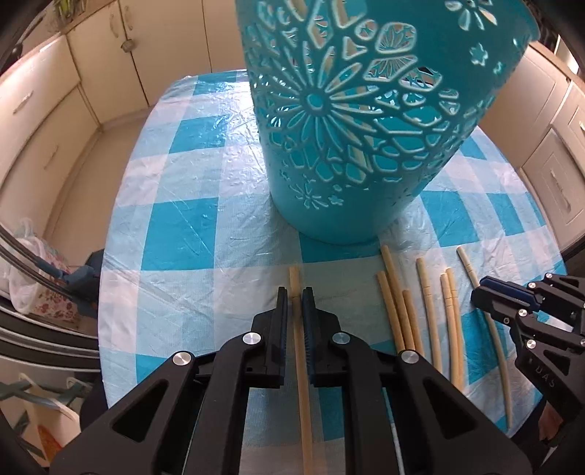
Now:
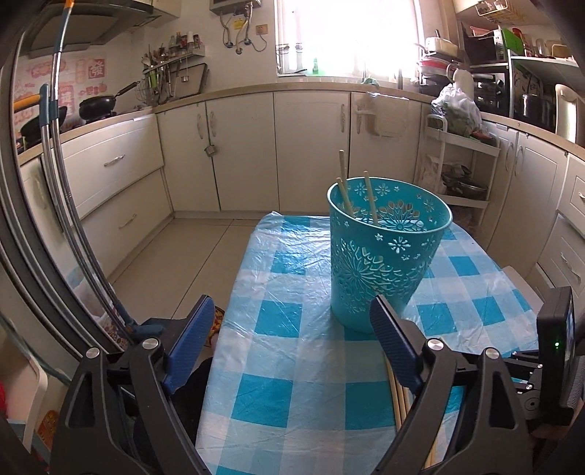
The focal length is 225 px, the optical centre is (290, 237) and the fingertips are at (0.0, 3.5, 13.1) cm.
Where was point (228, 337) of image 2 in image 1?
[108, 286]
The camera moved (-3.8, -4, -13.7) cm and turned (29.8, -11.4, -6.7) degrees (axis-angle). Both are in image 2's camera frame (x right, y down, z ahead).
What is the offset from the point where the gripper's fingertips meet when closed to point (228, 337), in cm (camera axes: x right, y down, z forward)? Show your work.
Same point in image 1: (108, 286)
Lens distortion: too large to triangulate
Estimated depth ≈ 25.0 cm
Right of the camera ≈ -7.7 cm
Down from the camera ≈ 12.2 cm
Offset = (right, down, depth) - fingertips = (-7.7, 12.2, 25.0) - (0.0, 3.5, 13.1) = (-7.7, 8.7, 11.9) cm
If I closed now, would that point be between the fingertips? no
